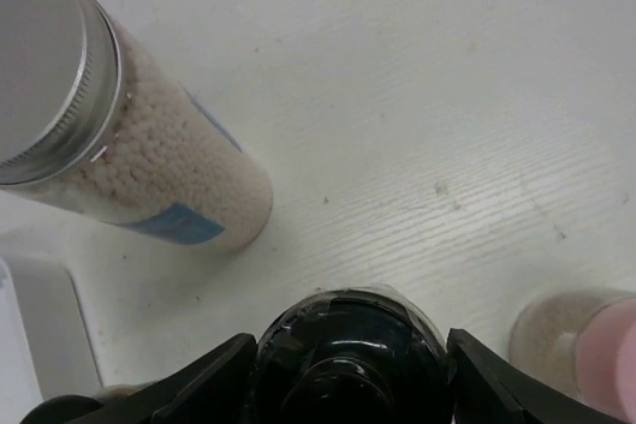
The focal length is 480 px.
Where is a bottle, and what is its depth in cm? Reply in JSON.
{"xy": [350, 402], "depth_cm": 10.8}
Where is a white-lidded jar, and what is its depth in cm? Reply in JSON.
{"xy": [91, 133], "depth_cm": 11.8}
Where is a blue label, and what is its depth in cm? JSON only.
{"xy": [182, 226], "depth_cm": 18.8}
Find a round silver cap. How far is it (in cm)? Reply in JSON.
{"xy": [51, 64], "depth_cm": 10.9}
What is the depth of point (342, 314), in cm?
12.3
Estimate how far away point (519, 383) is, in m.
0.097
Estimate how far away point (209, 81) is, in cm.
26.5
